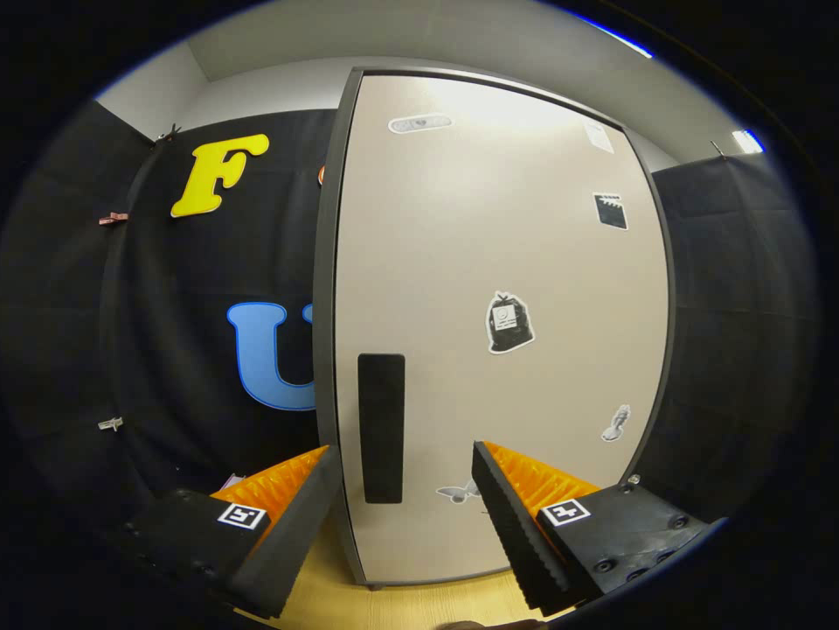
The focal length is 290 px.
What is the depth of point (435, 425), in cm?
21.9
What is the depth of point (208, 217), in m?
0.611
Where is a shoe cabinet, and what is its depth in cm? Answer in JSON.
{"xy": [505, 289], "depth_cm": 21.8}
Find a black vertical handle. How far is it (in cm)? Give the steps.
Location: (381, 427)
Edges: (359, 428), (404, 428)
Span in pixels = 404 − 359 = 45 px
Actual span ≈ 3.5 cm
Depth = focal length × actual span ÷ span in pixels = 290 × 3.5 ÷ 45 = 22.6 cm
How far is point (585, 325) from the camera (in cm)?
22.7
